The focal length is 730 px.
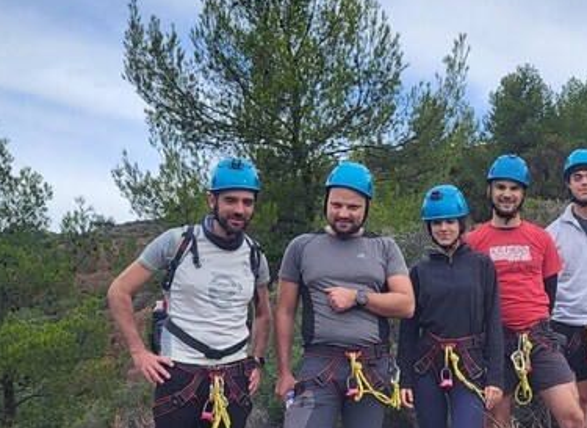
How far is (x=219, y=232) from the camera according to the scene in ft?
11.0

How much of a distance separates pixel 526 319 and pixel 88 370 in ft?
37.0

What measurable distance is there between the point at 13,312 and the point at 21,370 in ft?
4.88

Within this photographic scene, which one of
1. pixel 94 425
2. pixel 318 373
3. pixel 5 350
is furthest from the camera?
pixel 5 350

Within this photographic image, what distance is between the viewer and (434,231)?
3493 mm

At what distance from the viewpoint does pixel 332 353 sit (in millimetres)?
3325

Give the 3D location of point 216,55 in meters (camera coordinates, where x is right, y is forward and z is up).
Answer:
(-1.13, 11.77, 2.40)

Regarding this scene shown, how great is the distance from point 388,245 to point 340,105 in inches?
316

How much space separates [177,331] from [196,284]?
0.71ft

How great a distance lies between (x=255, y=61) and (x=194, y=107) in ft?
4.70

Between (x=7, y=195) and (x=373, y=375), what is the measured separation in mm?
14094

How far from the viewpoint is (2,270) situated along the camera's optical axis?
13.9 metres

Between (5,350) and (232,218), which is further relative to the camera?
(5,350)

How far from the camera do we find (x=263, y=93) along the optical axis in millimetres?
10729

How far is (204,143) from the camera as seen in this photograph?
39.2 ft

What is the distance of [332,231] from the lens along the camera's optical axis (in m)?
3.47

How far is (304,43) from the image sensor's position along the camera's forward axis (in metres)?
10.9

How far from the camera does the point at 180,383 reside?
317 centimetres

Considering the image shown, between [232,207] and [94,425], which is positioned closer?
[232,207]

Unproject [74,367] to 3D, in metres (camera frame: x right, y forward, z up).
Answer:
(-3.80, 13.40, -2.72)

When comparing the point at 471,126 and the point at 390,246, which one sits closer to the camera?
the point at 390,246

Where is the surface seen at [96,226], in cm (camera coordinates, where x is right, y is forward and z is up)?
(-428, 1704, -32)

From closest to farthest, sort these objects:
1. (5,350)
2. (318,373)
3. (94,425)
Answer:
(318,373) → (94,425) → (5,350)
